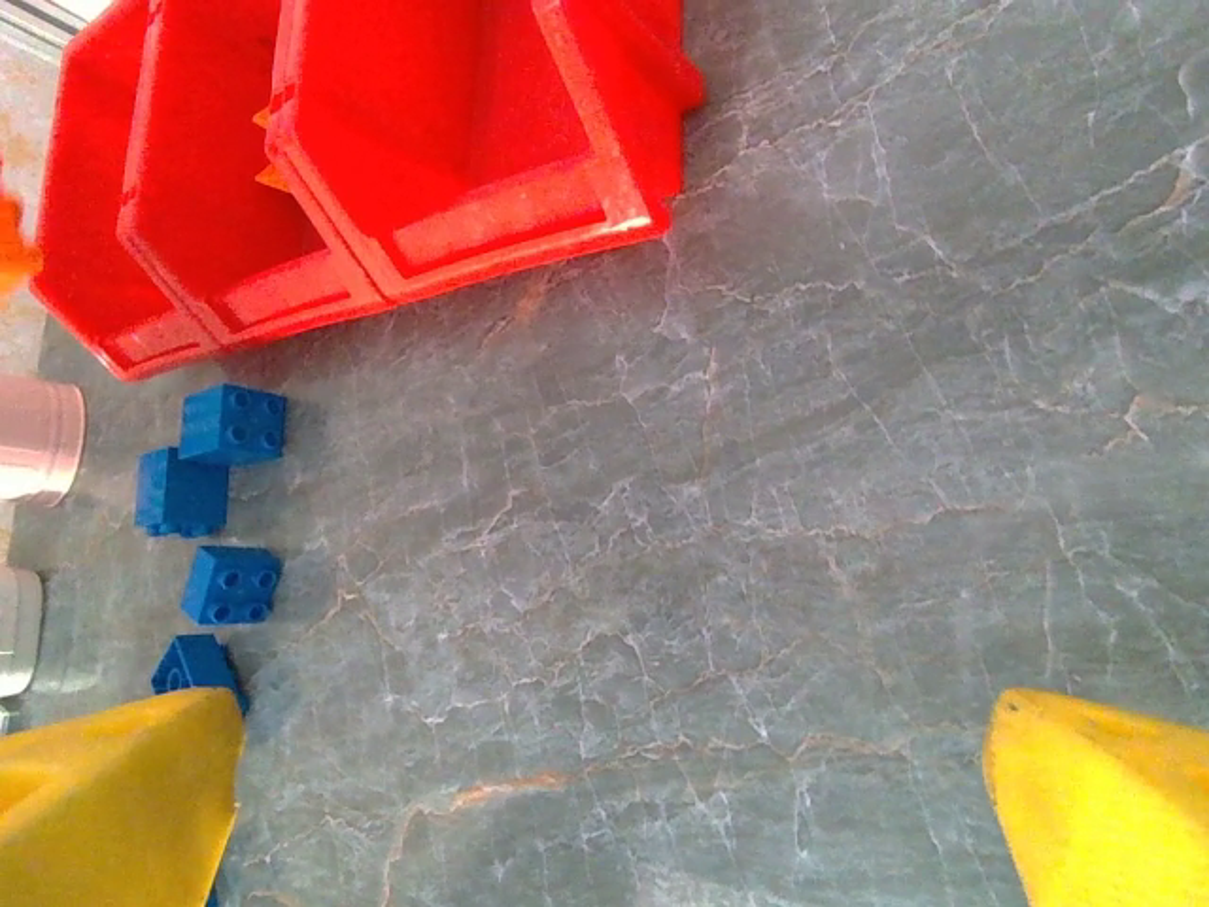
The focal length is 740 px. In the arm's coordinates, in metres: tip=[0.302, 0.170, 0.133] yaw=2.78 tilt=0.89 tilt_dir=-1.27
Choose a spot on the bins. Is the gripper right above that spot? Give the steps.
Bins: pixel (473, 208)
Where the gripper would land: (895, 665)
Offset right in the picture ≈ -0.106 m
Offset up in the picture ≈ 0.139 m
Picture right, in the arm's axes = (cos(yaw), sin(yaw)) = (cos(2.78), sin(2.78)) = (-0.935, 0.354)
Picture up, in the arm's axes = (-sin(yaw), cos(yaw)) = (-0.354, -0.935)
Move = offset right × picture right + offset up × picture up = -0.106 × (-0.935, 0.354) + 0.139 × (-0.354, -0.935) = (0.050, -0.167) m
Goal = tip + move = (0.302, 0.170) + (0.050, -0.167) = (0.352, 0.003) m
Distance to move = √(0.050² + (-0.167)²) = 0.174 m
Lined up (within 0.02 m)? 0.174 ≥ 0.02, so no
